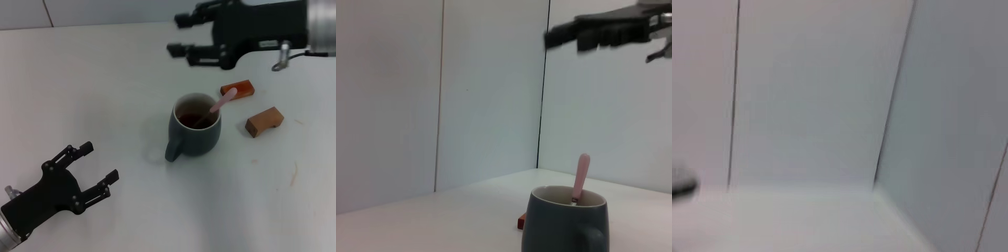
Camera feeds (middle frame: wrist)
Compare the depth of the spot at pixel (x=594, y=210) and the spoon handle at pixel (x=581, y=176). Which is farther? spoon handle at pixel (x=581, y=176)
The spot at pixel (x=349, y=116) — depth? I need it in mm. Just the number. 489
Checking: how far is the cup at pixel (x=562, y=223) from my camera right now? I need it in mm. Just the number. 299
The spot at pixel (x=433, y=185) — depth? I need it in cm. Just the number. 63.9
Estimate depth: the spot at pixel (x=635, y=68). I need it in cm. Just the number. 80.3
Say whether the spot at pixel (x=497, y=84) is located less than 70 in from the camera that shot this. yes
